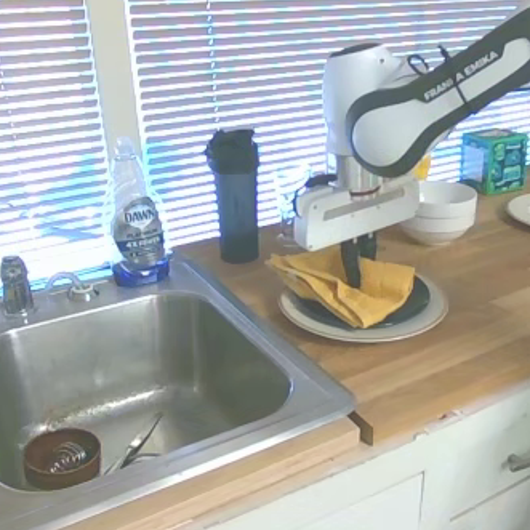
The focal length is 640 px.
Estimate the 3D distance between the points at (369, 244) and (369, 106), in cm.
27.1
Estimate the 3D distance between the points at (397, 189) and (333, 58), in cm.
21.7
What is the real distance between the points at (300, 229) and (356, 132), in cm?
18.9
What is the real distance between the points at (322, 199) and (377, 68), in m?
0.179
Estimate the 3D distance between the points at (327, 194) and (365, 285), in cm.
17.7
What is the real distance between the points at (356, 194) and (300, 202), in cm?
8.0
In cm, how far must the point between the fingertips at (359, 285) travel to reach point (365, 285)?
1.3
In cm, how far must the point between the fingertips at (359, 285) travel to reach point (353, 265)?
4.6
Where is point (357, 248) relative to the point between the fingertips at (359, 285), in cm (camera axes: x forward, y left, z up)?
-4.5, 0.9, 5.4
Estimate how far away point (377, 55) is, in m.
0.781
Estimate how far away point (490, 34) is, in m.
0.634
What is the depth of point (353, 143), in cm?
72.8
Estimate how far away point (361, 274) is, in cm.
94.9
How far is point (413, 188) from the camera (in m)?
0.921
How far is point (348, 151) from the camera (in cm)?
83.1
